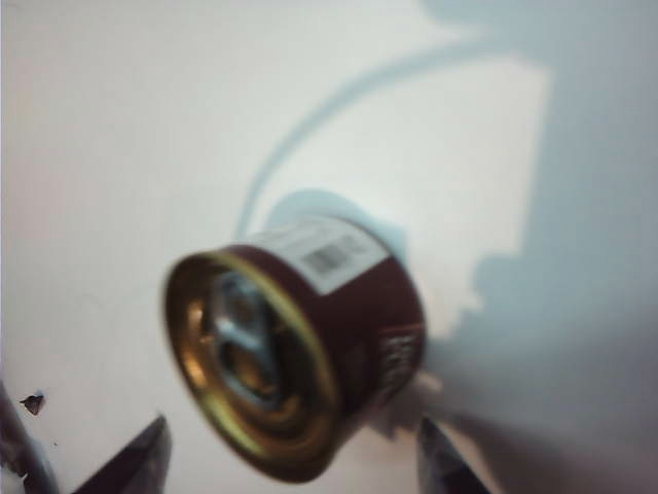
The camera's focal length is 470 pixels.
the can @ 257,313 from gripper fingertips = 26 millimetres
